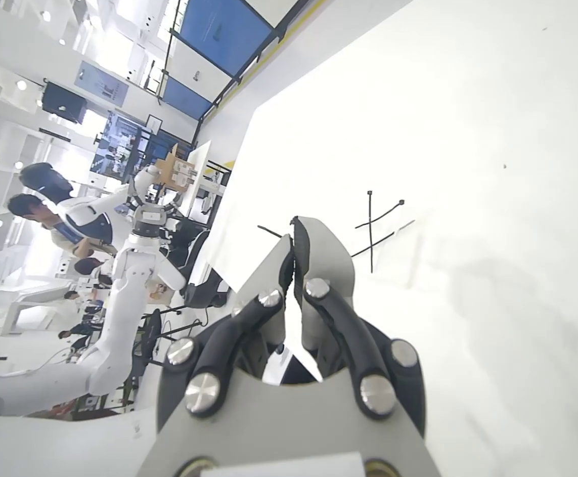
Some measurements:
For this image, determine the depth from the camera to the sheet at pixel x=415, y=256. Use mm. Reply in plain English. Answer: The sheet at pixel x=415, y=256 appears at a camera distance of 240 mm.
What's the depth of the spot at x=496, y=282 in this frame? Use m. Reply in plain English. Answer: Along the camera's viewing axis, the spot at x=496, y=282 is 0.180 m out.
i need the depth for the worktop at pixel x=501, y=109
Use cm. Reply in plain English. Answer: The distance between the lens and the worktop at pixel x=501, y=109 is 20.9 cm.
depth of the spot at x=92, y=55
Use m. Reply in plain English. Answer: Along the camera's viewing axis, the spot at x=92, y=55 is 4.177 m out.
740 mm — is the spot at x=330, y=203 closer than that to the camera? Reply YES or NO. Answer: YES.
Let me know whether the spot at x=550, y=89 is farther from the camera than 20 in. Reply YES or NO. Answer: NO.
